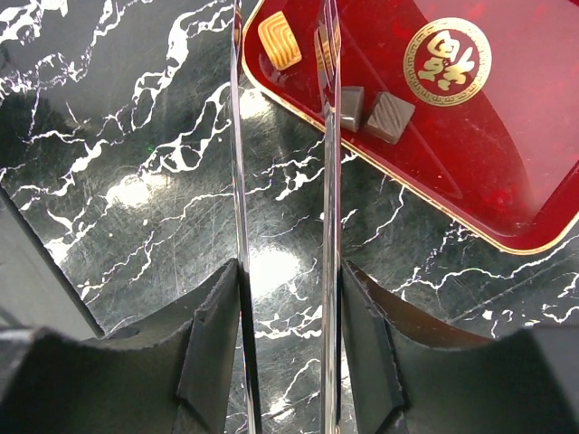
What's the actual width across the dark brown chocolate at 391,115?
A. 2.4 cm
B. 4.3 cm
C. 1.3 cm
D. 0.8 cm
A. 2.4 cm

